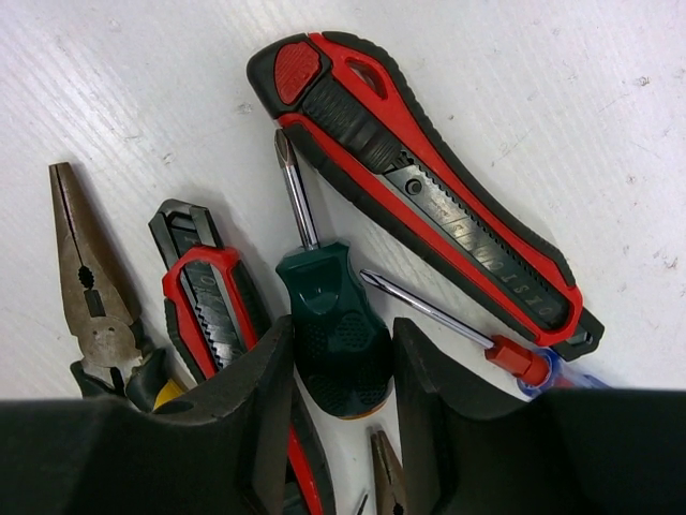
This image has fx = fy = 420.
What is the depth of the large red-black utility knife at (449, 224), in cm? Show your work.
Physical size ≈ 14.9 cm
Endpoints: (287, 39), (567, 359)
Size in the image = √((567 - 287)² + (359 - 39)²) = 425 px
Distance from the camera = focal length · physical size / size in the image = 420 · 14.9 / 425 = 14.7 cm
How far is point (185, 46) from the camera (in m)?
0.127
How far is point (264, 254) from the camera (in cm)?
14.8
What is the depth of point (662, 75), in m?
0.146
